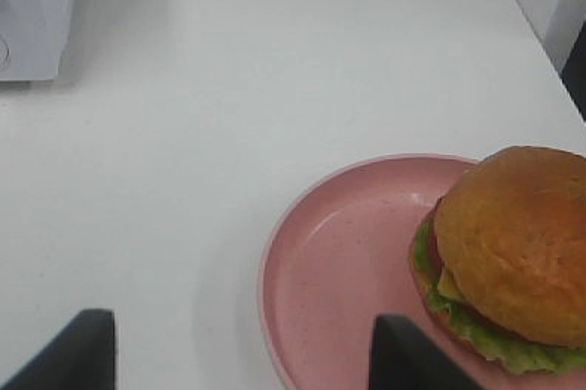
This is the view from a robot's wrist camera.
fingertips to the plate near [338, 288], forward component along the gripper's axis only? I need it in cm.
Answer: 25.8
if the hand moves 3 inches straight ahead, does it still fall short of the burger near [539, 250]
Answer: Yes
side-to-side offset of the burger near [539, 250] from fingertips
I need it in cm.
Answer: right 13.4
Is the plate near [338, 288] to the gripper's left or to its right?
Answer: right
